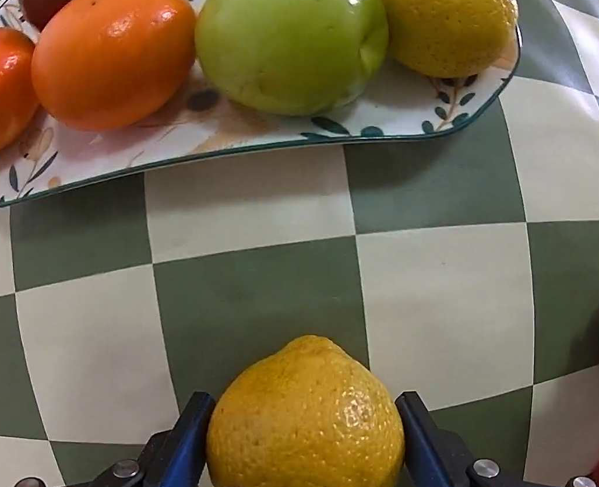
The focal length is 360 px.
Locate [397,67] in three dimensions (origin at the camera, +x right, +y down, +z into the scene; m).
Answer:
(0.036, -0.069, 0.122)

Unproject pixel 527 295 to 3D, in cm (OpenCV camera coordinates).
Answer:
(9.9, 1.9, 13.1)

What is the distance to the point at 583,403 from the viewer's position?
0.419ft

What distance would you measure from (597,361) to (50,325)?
26.7 centimetres

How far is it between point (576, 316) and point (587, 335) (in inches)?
0.54

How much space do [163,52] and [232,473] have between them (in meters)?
0.120

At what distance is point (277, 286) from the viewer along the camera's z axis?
5.13 inches

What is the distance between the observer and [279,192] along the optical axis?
0.133 metres

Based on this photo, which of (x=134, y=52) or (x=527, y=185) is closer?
(x=134, y=52)

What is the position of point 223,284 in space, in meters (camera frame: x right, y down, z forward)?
(-0.028, 0.015, 0.130)

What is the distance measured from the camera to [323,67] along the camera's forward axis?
0.289 feet

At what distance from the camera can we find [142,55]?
9.0cm

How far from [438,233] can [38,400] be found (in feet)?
0.639

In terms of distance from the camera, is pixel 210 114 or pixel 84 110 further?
pixel 210 114

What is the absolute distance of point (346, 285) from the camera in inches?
5.14

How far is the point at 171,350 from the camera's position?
5.04 inches

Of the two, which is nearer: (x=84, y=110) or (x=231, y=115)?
(x=84, y=110)

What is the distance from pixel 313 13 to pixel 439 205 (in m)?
0.086

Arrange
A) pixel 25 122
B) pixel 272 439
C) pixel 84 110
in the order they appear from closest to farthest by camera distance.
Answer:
pixel 272 439 → pixel 84 110 → pixel 25 122

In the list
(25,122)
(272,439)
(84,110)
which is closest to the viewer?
(272,439)

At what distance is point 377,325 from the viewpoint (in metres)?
0.130

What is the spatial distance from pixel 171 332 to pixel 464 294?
0.117 m

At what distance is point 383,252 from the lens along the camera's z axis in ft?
0.432
